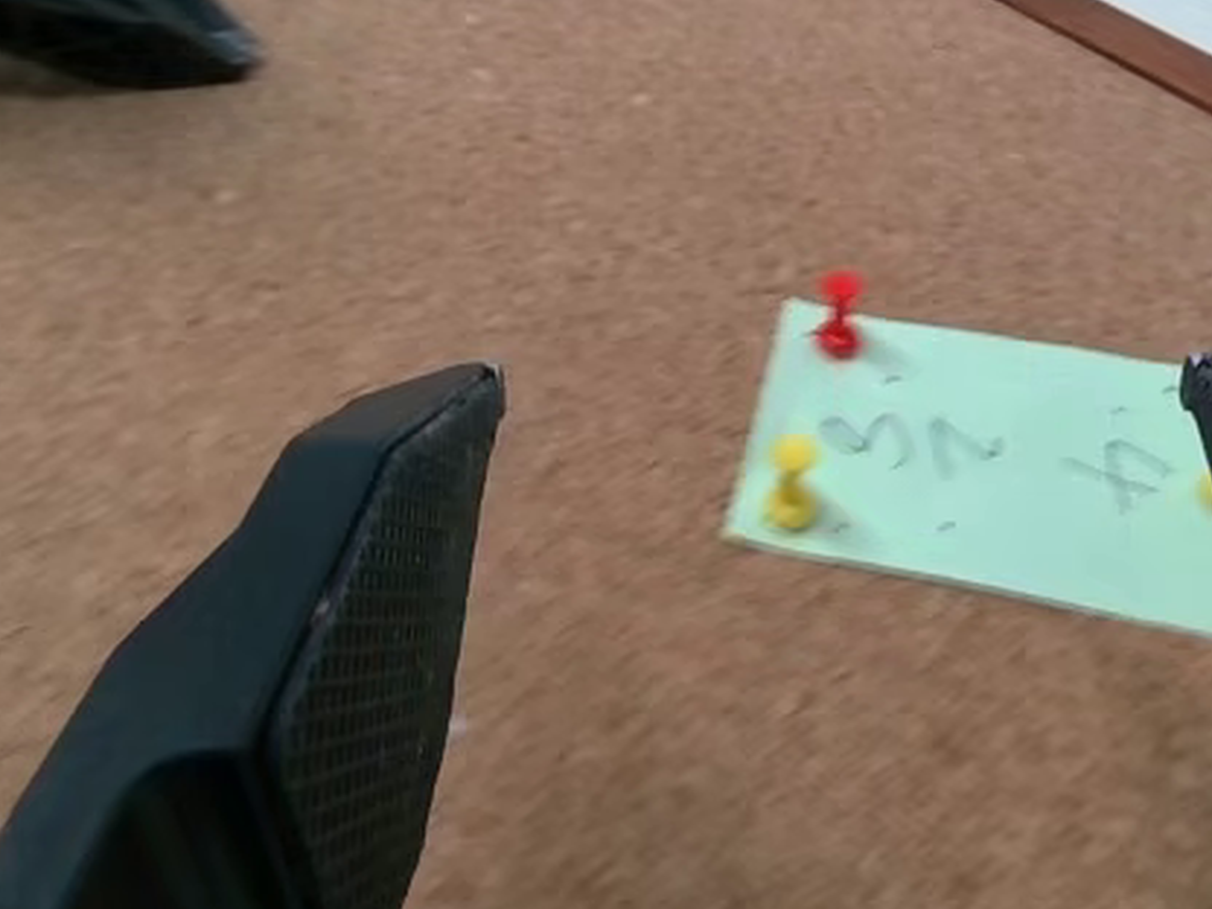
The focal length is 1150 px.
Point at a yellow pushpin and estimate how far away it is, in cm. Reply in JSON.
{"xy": [793, 453], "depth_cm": 15.7}
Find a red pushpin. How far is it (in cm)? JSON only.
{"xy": [840, 339], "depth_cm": 18.7}
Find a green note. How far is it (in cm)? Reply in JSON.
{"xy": [989, 461], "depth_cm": 17.2}
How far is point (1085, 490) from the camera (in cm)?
16.8
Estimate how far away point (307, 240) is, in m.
0.20
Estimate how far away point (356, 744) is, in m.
0.07
